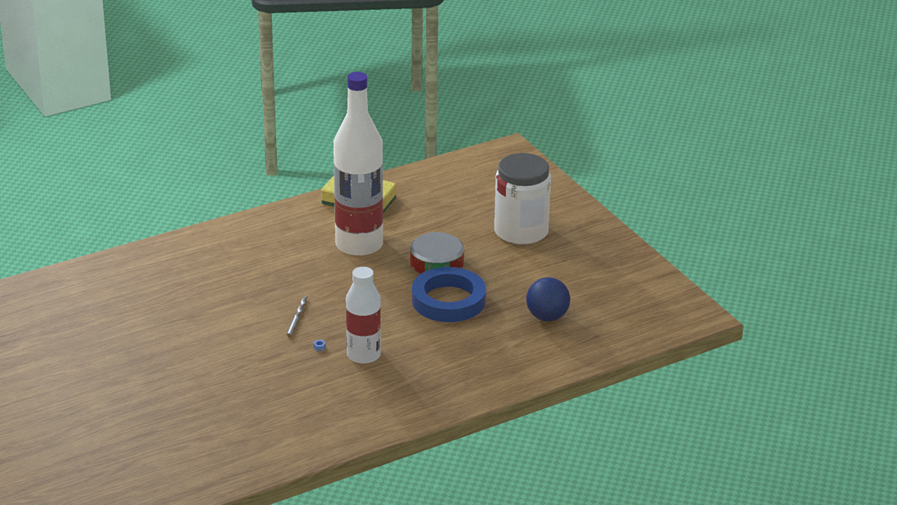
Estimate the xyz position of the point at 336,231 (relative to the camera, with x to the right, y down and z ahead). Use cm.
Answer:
(-17.8, -3.3, 331.2)

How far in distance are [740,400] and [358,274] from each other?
4.828 feet

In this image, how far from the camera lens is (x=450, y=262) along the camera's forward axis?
324.2 cm

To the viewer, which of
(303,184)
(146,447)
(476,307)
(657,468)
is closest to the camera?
(146,447)

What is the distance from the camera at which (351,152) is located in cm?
320.2

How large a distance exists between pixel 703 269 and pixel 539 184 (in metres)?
1.442

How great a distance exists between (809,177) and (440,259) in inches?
77.41

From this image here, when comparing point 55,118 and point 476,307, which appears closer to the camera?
point 476,307

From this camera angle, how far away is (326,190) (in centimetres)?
341.3

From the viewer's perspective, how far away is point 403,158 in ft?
16.507

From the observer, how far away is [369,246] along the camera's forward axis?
3301 millimetres

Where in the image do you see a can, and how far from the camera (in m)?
(436,252), 3.252 m

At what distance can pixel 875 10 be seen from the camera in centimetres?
571.8

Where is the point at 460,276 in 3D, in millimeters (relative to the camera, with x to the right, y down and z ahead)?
(19, 37, 3220)

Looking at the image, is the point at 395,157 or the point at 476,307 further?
the point at 395,157

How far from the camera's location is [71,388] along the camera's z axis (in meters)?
3.007

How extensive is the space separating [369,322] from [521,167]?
0.421m

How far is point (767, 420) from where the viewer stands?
4204 millimetres
